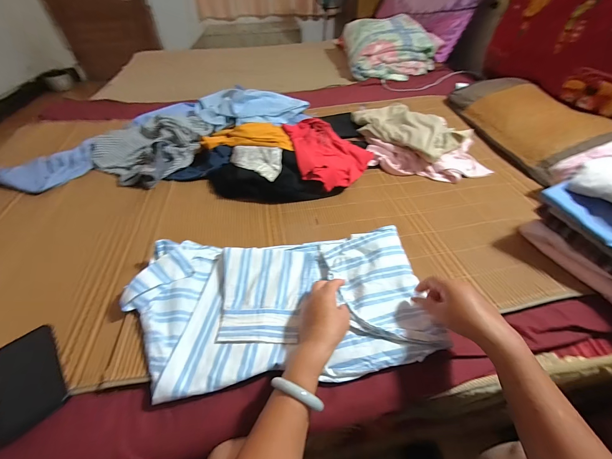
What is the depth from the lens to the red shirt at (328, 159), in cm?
80.8
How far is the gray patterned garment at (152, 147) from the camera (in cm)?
83.4
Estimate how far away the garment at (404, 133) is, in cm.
94.9
